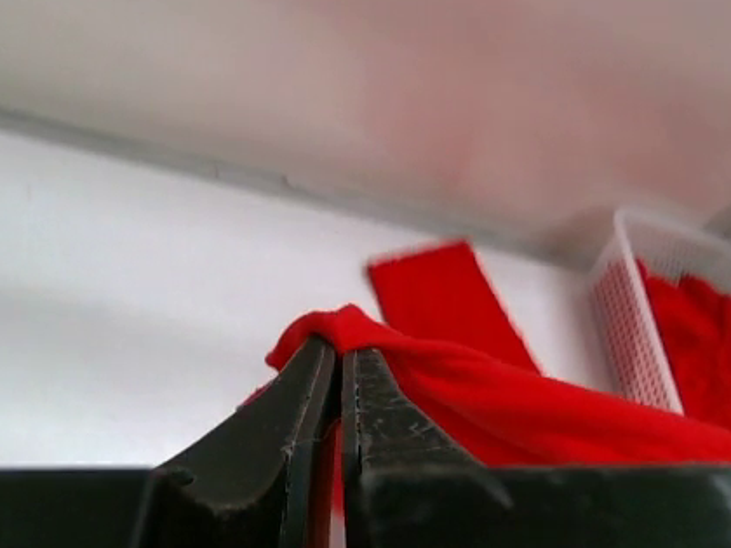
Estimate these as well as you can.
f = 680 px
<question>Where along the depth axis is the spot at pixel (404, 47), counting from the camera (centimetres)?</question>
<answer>63.6</answer>
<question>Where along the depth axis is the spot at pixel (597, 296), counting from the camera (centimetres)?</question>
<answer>86.3</answer>
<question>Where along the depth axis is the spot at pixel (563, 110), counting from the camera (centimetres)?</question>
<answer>71.7</answer>
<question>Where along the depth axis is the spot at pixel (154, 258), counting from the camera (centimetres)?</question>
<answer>64.3</answer>
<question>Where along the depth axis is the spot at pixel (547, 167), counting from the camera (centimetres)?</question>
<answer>79.1</answer>
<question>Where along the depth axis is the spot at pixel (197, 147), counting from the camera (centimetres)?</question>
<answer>72.8</answer>
